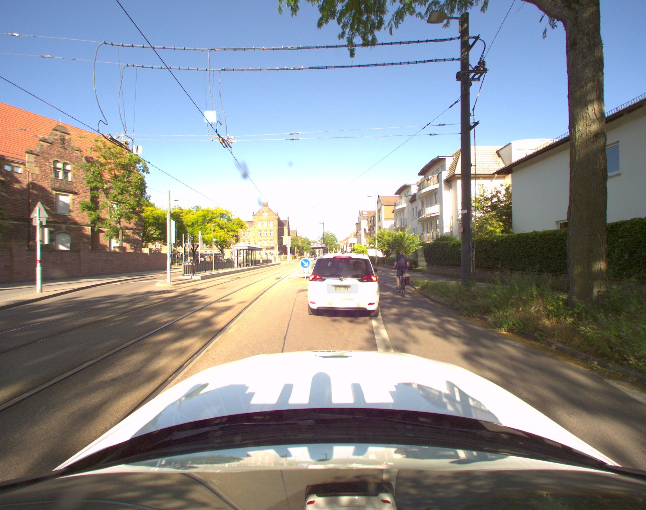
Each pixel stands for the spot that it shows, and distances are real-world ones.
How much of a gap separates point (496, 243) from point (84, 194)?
44.9m

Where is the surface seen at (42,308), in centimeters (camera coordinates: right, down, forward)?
(-933, 175, 861)

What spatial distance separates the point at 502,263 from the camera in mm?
11035

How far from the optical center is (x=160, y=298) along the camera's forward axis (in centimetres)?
1027

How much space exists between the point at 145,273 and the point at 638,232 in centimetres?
3385

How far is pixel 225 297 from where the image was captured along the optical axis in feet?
32.6

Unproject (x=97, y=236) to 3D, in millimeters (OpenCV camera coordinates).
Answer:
(-30378, -2402, 34576)

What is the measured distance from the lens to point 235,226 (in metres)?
57.4

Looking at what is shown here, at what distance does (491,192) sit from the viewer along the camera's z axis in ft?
65.8

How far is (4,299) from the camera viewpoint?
9729mm

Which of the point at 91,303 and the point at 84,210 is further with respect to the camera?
the point at 84,210

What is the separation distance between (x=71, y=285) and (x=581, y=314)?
21378mm

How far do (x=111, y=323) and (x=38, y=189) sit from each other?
37.1 metres

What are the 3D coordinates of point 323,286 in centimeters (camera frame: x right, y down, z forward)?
(4, 75, 599)

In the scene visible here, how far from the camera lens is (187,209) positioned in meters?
61.4

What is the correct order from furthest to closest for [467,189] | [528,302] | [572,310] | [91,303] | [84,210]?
[84,210] → [91,303] → [467,189] → [528,302] → [572,310]

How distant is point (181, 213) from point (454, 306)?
61.3 m

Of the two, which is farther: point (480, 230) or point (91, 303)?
point (480, 230)

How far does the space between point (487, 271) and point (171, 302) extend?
13.9 metres

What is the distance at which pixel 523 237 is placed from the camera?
979cm

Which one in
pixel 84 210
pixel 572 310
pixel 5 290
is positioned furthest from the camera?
pixel 84 210

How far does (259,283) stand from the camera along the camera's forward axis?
14784mm

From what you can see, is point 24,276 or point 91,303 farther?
point 24,276
